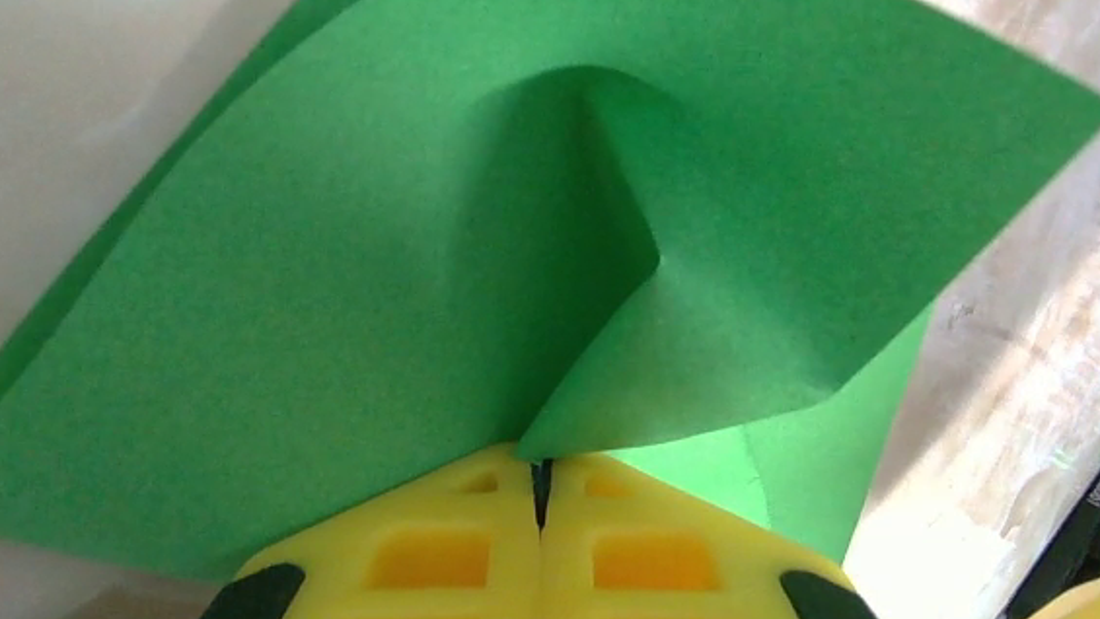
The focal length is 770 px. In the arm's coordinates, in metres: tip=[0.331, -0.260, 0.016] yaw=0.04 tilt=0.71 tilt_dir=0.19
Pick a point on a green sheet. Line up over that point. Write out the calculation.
Green sheet: pixel (590, 166)
Where the gripper would land: (542, 486)
Gap right in the image ≈ 0.005 m
Gap up in the image ≈ 0.041 m
Image right, in the arm's axes = (cos(yaw), sin(yaw)) = (cos(0.04), sin(0.04)) = (0.999, 0.040)
Image up, in the arm's axes = (-sin(yaw), cos(yaw)) = (-0.040, 0.999)
Move = gap right × image right + gap up × image up = 0.005 × (0.999, 0.040) + 0.041 × (-0.040, 0.999) = (0.003, 0.041) m
New position = tip + move = (0.331, -0.260) + (0.003, 0.041) = (0.334, -0.219) m
Distance to move = √(0.003² + 0.041²) = 0.041 m
Lined up already (within 0.02 m)? 0.041 ≥ 0.02, so no
